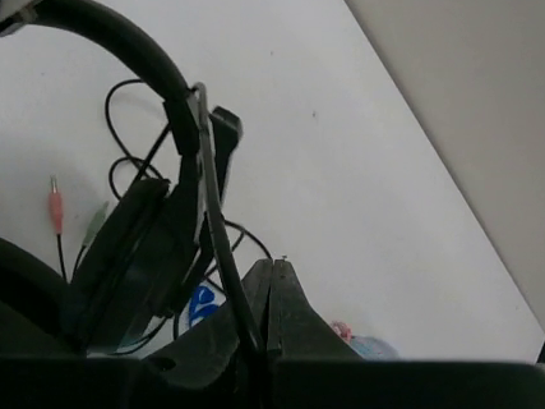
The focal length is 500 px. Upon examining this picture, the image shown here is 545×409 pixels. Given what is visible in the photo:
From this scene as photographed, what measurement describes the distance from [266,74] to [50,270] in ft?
1.092

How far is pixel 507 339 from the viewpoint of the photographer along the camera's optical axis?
0.720m

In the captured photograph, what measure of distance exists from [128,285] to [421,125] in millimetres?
534

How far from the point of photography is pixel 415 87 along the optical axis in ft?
2.102

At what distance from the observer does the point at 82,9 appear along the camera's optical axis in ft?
0.656

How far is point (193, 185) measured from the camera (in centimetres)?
24.1

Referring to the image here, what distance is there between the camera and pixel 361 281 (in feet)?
1.881

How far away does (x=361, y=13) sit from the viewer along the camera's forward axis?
2.032 feet

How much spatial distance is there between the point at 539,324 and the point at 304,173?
501 millimetres

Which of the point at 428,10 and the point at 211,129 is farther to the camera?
the point at 428,10

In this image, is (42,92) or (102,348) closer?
(102,348)

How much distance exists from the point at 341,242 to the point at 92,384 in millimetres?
540

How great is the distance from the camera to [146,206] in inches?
9.57

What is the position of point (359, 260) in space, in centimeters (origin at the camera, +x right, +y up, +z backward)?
(10.1, -6.4, -57.7)

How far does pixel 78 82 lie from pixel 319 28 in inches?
11.51

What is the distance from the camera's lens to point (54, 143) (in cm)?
40.9

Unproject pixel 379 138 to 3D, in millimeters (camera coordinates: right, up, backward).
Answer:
(134, 82, -622)

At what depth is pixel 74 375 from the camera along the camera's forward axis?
0.111 ft

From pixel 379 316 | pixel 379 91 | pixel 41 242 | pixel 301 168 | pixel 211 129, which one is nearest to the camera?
pixel 211 129

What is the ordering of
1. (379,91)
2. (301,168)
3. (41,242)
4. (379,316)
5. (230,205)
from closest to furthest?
(41,242) < (230,205) < (301,168) < (379,316) < (379,91)

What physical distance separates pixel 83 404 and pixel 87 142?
421 mm

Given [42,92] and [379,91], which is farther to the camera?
[379,91]

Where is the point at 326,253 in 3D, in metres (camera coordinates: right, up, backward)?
(0.059, -0.054, -0.550)
